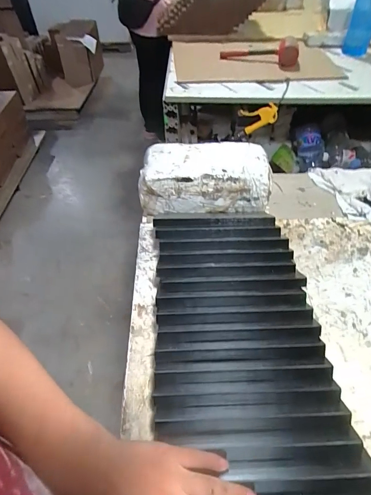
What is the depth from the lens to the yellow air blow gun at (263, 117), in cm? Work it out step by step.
Opposite edges: (238, 116), (278, 108)
Physical size parallel to the image plane ≈ 14.4 cm
Apparent size = sqrt((278 - 238)^2 + (116 - 108)^2) = 41 px
Focal length ≈ 320 px
Depth = focal length * physical size / apparent size = 320 * 14.4 / 41 = 112.4 cm
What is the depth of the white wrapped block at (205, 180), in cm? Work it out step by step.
Opposite edges: (138, 181), (271, 175)
Physical size parallel to the image plane ≈ 25.8 cm
Apparent size = sqrt((271 - 138)^2 + (181 - 175)^2) = 133 px
Depth = focal length * physical size / apparent size = 320 * 25.8 / 133 = 62.1 cm
